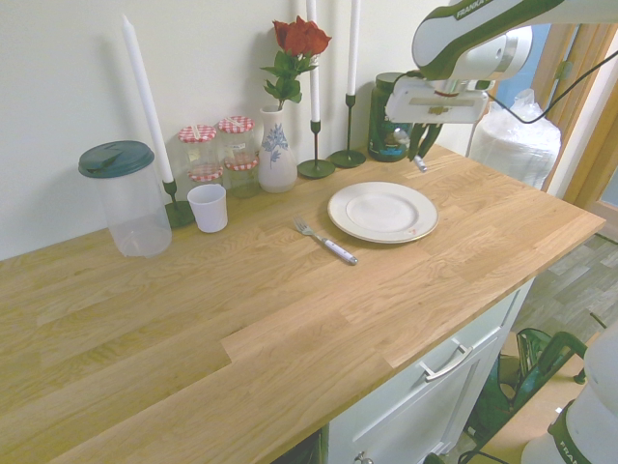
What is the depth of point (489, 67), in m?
0.56
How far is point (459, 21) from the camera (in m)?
0.49
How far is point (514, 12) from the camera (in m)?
0.42
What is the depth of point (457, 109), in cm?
74.4
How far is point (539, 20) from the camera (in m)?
0.42
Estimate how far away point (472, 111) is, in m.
0.75
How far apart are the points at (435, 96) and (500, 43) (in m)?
0.17
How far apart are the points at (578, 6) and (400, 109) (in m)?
0.35
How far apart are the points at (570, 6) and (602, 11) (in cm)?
3.0
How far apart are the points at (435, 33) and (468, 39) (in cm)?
6.1
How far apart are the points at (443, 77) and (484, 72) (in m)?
0.07
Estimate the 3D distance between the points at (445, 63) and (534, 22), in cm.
12.2
